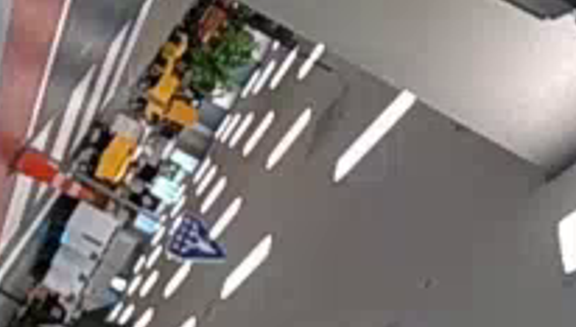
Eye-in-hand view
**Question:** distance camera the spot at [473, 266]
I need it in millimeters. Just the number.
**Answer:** 3250

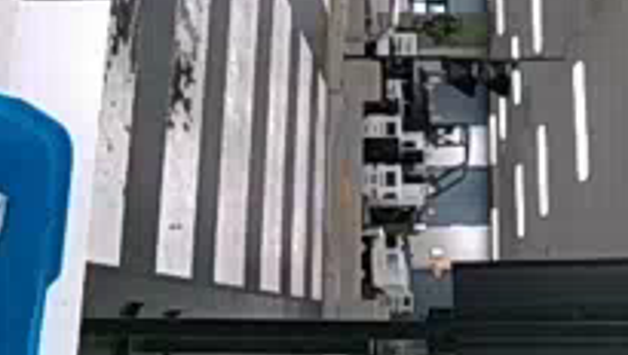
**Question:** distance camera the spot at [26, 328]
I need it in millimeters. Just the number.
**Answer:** 503

